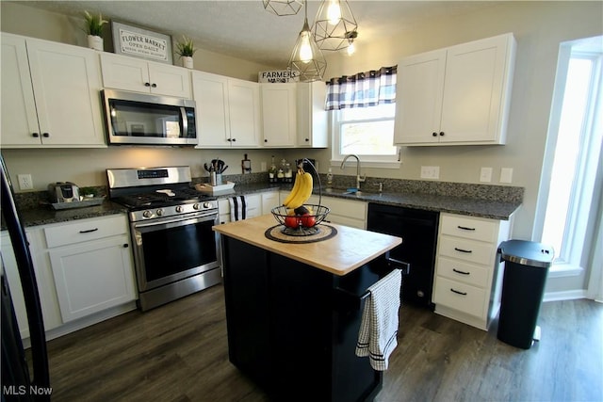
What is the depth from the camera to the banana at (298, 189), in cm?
151.6
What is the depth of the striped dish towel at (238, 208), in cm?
300.9
